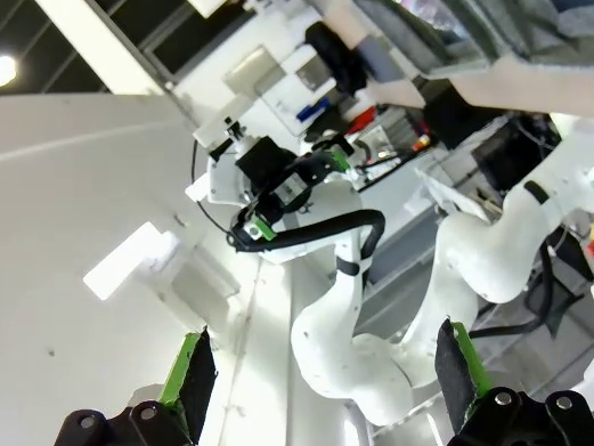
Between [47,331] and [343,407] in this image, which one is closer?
[47,331]

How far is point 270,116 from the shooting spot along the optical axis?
5.61 meters

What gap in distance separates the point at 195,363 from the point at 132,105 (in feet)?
15.27

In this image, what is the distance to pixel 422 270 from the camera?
16.219 ft

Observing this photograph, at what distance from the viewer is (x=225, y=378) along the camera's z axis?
2495mm

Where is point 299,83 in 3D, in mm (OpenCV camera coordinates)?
(35, -1905, 5527)

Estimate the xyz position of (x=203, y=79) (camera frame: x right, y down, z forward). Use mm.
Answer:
(-1309, -2024, 5560)

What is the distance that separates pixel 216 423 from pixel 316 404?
1.34 m

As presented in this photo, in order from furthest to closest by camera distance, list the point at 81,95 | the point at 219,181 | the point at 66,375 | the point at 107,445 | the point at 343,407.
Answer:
the point at 343,407 > the point at 81,95 > the point at 66,375 > the point at 219,181 > the point at 107,445

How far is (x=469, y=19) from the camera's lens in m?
0.46

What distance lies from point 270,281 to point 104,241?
83.83 inches

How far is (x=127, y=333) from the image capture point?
6.694ft

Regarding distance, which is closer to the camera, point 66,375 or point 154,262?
point 66,375

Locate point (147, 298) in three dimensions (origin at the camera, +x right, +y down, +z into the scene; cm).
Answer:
(-90.6, 45.6, 240.6)

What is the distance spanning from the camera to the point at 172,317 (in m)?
2.49

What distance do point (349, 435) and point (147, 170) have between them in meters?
2.94

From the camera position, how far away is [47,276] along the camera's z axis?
1.80 meters

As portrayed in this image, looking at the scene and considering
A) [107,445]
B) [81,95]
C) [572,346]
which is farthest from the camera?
[81,95]

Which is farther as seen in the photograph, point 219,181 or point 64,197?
point 64,197

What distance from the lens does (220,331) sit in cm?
283.6

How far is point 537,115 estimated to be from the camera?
7.410ft

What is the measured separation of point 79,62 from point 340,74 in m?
4.87

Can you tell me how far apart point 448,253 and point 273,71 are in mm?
5297
